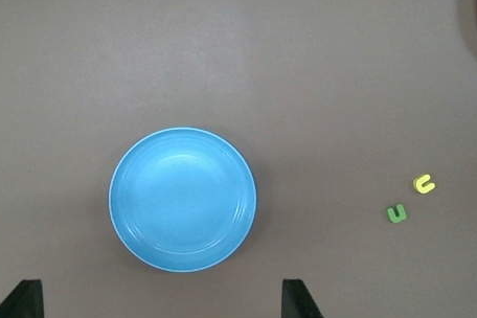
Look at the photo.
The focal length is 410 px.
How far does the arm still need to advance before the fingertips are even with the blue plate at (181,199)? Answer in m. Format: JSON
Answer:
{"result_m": 0.396}
